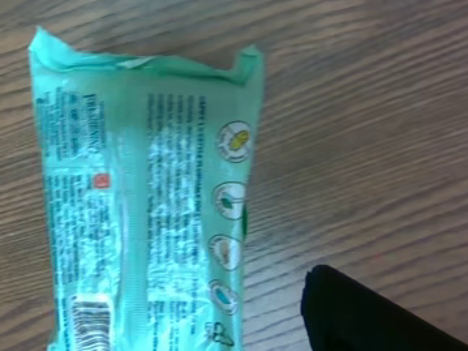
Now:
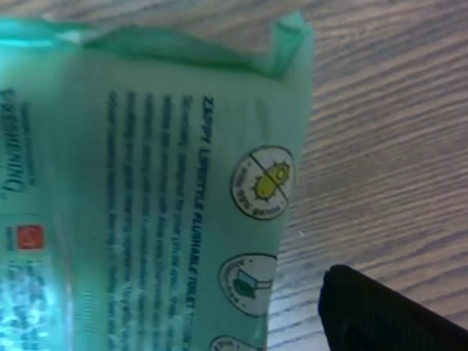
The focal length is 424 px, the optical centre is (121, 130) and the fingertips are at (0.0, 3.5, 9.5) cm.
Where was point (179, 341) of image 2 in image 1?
[191, 241]
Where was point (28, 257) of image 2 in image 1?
[100, 193]
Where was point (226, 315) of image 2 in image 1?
[217, 221]
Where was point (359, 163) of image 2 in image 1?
[326, 146]
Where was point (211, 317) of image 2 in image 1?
[209, 224]
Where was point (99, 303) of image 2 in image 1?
[143, 220]
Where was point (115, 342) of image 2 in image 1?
[152, 245]
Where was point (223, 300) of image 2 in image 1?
[215, 212]
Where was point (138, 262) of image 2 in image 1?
[165, 193]
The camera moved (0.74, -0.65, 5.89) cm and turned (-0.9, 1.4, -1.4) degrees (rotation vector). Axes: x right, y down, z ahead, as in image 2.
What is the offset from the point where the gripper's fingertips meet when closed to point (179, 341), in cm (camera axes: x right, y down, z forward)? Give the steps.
In image 1: (191, 241)
Lens distortion: small
Without the rotation = (191, 241) rotated by (0.9, -1.4, 1.4) degrees = (178, 235)
Shift in y = 235 - 341 = -106 px
Pixels from centre = 235 - 130 = 105 px
Depth = (focal length * move down - pixels from centre * move ahead) / shift = (424 * (-0.65) - 105 * 5.89) / (-106) = (-275.6 - 618.45) / (-106) = -894.05 / (-106) = 8.4 cm
Right of the camera = (x - centre x) * depth / focal length = (179 - 121) * 8.4 / 424 = 1.1 cm
Down from the camera = (y - centre y) * depth / focal length = (341 - 130) * 8.4 / 424 = 4.2 cm
Offset = (right, down, depth) - fingertips = (1.1, 4.2, 8.4) - (0.0, 3.5, 9.5) = (1.1, 0.7, -1.1) cm
If I closed now, would that point be between the fingertips? yes
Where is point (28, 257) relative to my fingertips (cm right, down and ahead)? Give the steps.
In image 1: (100, 193)
Lens distortion: small
Without the rotation = (100, 193) rotated by (0.9, -1.4, 1.4) degrees = (88, 186)
Shift in y = 186 - 257 = -71 px
Pixels from centre = 186 - 130 = 56 px
Depth = (focal length * move down - pixels from centre * move ahead) / shift = (424 * (-0.65) - 56 * 5.89) / (-71) = (-275.6 - 329.84) / (-71) = -605.44 / (-71) = 8.5 cm
Right of the camera = (x - centre x) * depth / focal length = (28 - 121) * 8.5 / 424 = -1.9 cm
Down from the camera = (y - centre y) * depth / focal length = (257 - 130) * 8.5 / 424 = 2.5 cm
Offset = (right, down, depth) - fingertips = (-1.9, 2.5, 8.5) - (0.0, 3.5, 9.5) = (-1.9, -1.0, -1.0) cm
If I closed now, would that point be between the fingertips? maybe
